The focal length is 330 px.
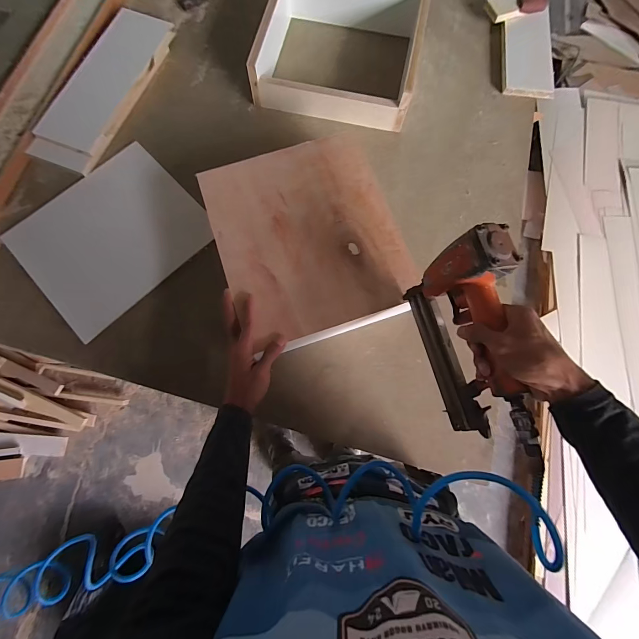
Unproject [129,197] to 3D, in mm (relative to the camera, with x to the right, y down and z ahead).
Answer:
(-394, -253, 653)

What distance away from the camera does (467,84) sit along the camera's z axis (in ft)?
2.506

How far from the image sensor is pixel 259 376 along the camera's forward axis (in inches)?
19.11

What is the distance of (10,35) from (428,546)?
1287mm

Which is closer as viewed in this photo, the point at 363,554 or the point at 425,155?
the point at 363,554

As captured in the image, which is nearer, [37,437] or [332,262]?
[332,262]

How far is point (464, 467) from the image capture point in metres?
0.562

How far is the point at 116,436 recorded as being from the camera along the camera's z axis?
1293mm

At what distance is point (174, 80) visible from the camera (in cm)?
71.6

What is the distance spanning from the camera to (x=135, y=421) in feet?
4.325

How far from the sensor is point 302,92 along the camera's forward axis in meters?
0.658

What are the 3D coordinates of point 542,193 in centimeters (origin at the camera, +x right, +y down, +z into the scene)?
(102.3, -58.4, 152.4)

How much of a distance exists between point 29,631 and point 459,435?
1576 millimetres

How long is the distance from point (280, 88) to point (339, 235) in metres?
0.367

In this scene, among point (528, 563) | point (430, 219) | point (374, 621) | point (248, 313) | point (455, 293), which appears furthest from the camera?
point (528, 563)

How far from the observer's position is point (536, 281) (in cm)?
148.8

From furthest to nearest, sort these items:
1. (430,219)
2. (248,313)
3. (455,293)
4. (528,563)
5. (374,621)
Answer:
1. (528,563)
2. (430,219)
3. (248,313)
4. (455,293)
5. (374,621)

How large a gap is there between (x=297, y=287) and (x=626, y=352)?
1.507m

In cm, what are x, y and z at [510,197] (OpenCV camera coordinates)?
(38.7, -25.0, 67.2)

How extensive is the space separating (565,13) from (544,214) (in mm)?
1365

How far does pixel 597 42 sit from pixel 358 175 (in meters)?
2.211

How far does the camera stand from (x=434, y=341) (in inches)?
18.87
